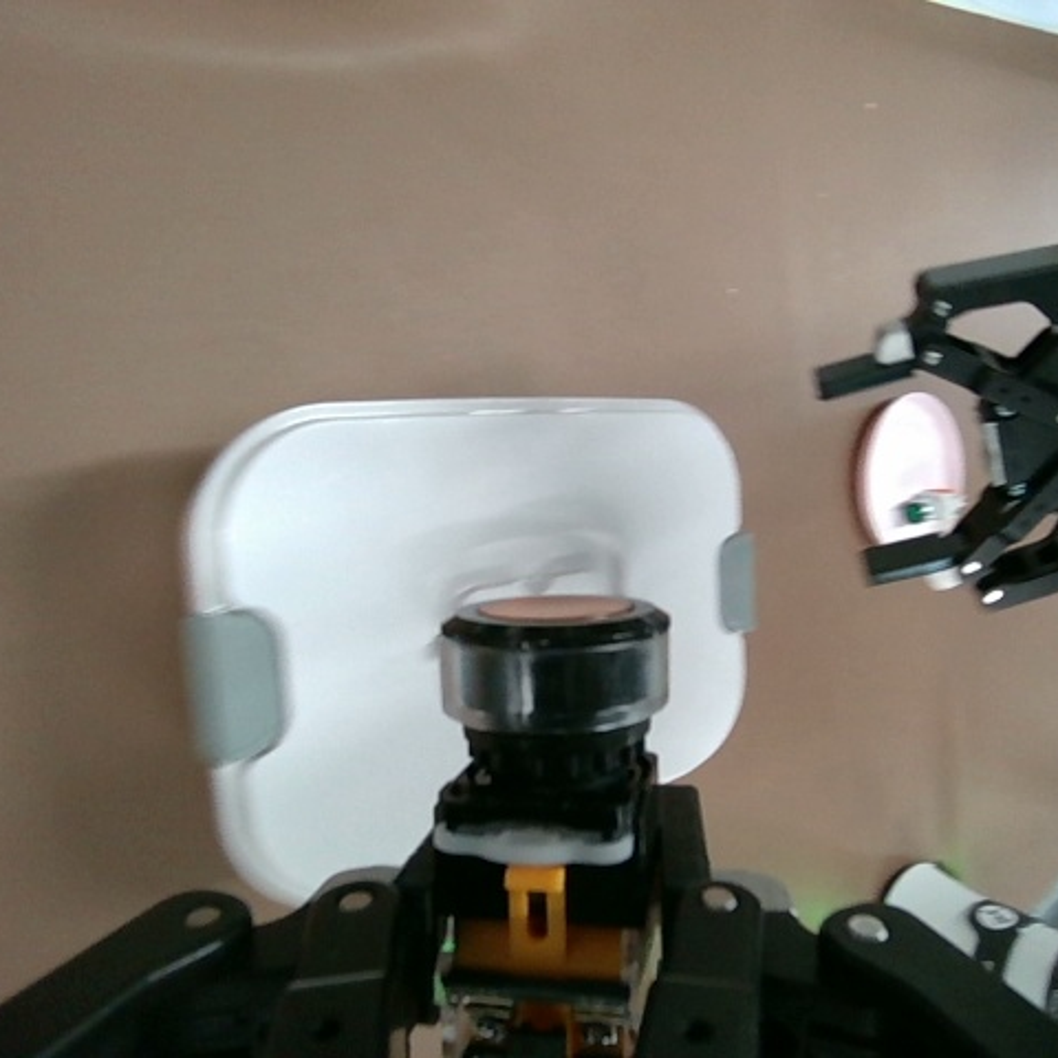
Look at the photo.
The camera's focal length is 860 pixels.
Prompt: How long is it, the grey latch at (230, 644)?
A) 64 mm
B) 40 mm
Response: A

